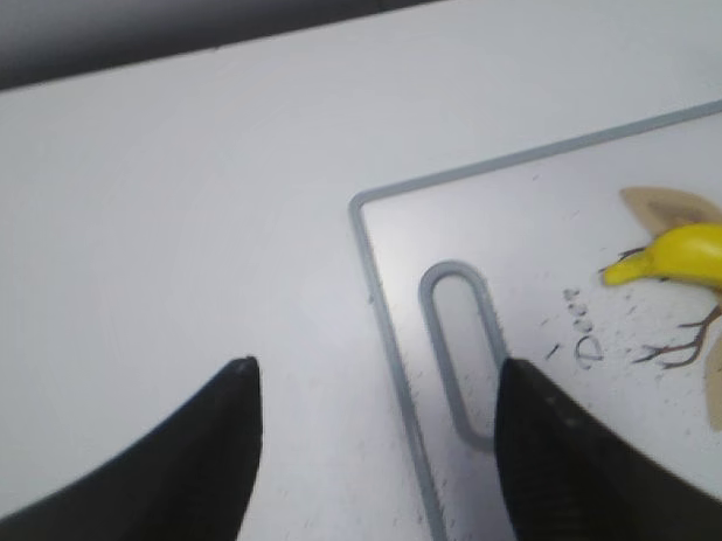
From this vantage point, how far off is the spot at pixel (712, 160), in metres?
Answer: Estimated at 0.331 m.
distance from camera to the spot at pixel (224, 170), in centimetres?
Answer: The camera is 37.4 cm from the spot at pixel (224, 170).
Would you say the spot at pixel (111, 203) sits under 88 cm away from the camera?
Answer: Yep
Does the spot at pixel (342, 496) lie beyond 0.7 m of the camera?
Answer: Nope
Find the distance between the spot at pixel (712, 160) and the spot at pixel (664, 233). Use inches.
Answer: It comes to 2.6 in.
